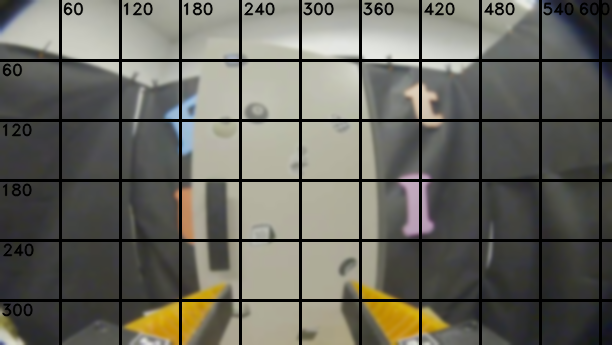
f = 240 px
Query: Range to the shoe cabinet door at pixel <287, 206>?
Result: The depth is 37.8 centimeters.
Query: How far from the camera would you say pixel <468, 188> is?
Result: It's 95.9 centimeters away.
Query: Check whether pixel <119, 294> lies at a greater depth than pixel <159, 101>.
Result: No.
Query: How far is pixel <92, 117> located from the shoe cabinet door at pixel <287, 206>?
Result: ~111.8 centimeters
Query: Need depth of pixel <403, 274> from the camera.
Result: The camera is 95.1 centimeters from pixel <403, 274>.
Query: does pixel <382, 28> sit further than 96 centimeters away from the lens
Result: Yes.
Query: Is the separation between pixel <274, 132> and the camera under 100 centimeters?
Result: Yes.
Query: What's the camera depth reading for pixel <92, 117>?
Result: Pixel <92, 117> sits about 73.8 centimeters away.
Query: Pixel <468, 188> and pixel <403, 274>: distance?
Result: The distance is about 58.3 centimeters.
